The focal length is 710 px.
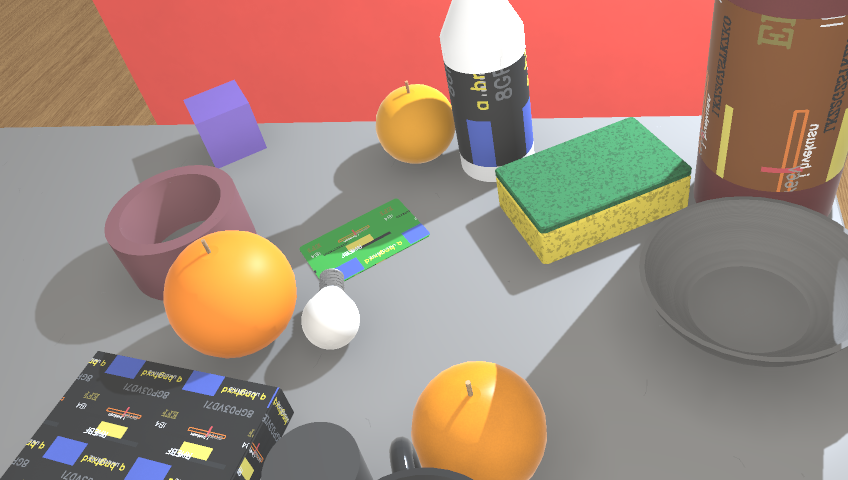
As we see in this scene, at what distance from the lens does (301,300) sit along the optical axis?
498 millimetres

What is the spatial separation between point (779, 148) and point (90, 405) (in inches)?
17.13

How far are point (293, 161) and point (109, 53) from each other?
7.183 ft

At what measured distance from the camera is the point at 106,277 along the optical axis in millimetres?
552

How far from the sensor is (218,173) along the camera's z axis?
541 mm

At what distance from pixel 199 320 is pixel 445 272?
0.17 meters

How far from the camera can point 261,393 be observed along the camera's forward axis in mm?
413

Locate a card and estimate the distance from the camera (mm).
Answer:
(365, 240), 529 mm

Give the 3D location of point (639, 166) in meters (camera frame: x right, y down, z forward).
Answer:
(0.146, -0.050, 0.482)

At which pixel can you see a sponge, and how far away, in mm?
(592, 188), 475 mm

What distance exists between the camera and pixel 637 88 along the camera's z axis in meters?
0.94

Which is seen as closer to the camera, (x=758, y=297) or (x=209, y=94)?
(x=758, y=297)

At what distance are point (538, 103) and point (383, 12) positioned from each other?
24.3 centimetres

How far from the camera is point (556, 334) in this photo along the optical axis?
43.9cm

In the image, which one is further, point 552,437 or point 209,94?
point 209,94

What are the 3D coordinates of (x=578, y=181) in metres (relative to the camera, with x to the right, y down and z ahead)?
(0.104, -0.039, 0.482)

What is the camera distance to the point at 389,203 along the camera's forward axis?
0.56 metres

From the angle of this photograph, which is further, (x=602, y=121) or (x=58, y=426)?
(x=602, y=121)

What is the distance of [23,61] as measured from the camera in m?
2.56
